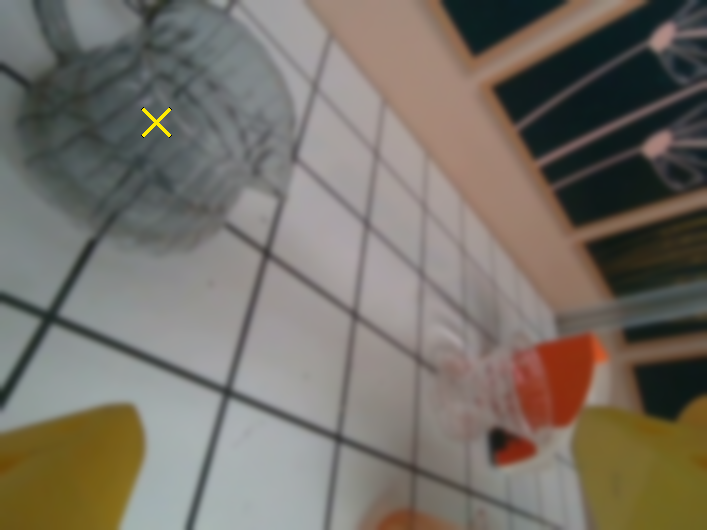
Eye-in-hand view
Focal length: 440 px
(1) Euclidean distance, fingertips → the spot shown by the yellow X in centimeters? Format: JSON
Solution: {"value_cm": 14.1}
